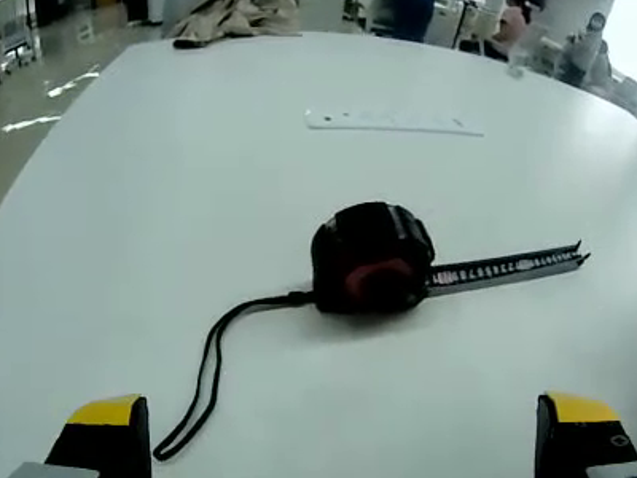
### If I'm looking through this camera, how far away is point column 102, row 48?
3071 mm.

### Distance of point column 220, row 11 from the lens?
835 mm.

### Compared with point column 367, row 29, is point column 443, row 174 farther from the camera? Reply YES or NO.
NO.

